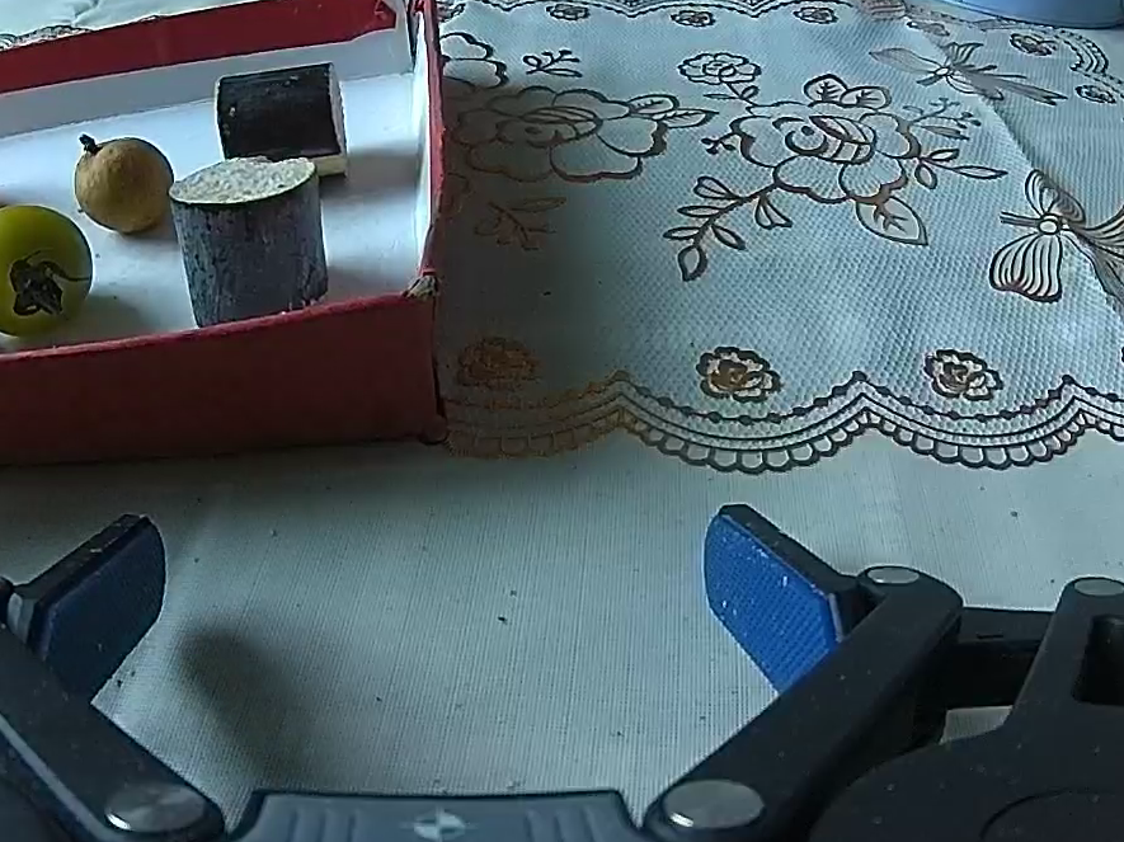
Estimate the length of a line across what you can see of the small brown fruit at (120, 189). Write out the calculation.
Actual size ≈ 2.7 cm
Endpoints: (114, 231), (130, 137)
Size in pixels = √((130 − 114)² + (231 − 137)²) = 95 px
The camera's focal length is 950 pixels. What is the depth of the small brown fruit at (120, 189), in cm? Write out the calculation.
Depth = focal length × actual size / size in pixels = 950 × 2.7 / 95 = 27.0 cm
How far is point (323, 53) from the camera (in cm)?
32.6
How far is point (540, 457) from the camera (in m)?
0.184
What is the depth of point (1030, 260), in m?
0.213
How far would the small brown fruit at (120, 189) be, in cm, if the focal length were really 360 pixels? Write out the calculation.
Depth = focal length × actual size / size in pixels = 360 × 2.7 / 95 = 10.2 cm
